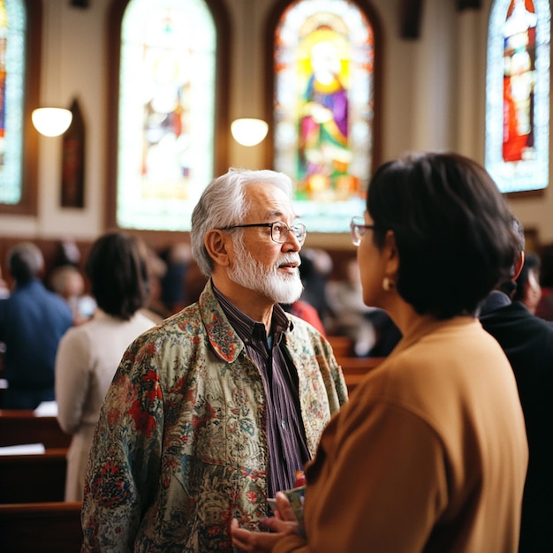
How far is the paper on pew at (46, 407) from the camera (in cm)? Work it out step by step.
Edges: (33, 411), (57, 411)
Actual size ≈ 10.9 cm
Size in the image = 57 − 33 = 24 px
Focal length ≈ 780 px
Distance from the camera = focal length × actual size ÷ size in the image = 780 × 10.9 ÷ 24 = 354.2 cm
